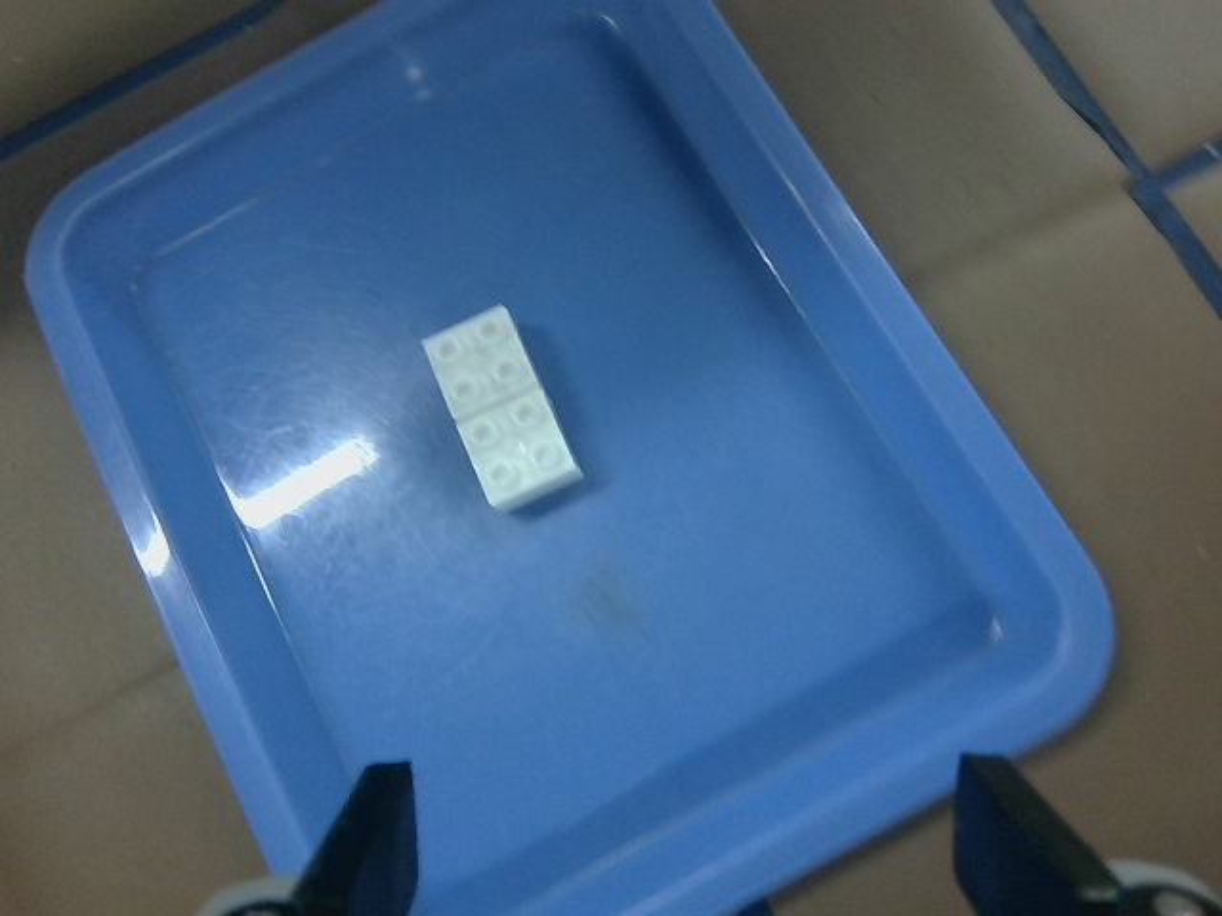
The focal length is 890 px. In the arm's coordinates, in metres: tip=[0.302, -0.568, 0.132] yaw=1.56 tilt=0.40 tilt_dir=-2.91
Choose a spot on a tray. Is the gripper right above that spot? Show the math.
Tray: pixel (669, 682)
Going straight down, the gripper lands at: (698, 744)
Gap right in the picture: about -0.009 m
Gap up in the picture: about 0.020 m
Picture right, in the arm's axes = (cos(yaw), sin(yaw)) = (cos(1.56), sin(1.56)) = (0.011, 1.000)
Picture up, in the arm's axes = (-sin(yaw), cos(yaw)) = (-1.000, 0.011)
Move = gap right * picture right + gap up * picture up = -0.009 * (0.011, 1.000) + 0.020 * (-1.000, 0.011) = (-0.020, -0.009) m
New position = tip + move = (0.302, -0.568) + (-0.020, -0.009) = (0.282, -0.577) m
Distance to move = sqrt((-0.020)^2 + (-0.009)^2) = 0.022 m
Lined up (within 0.02 m)? 0.022 >= 0.02, so no
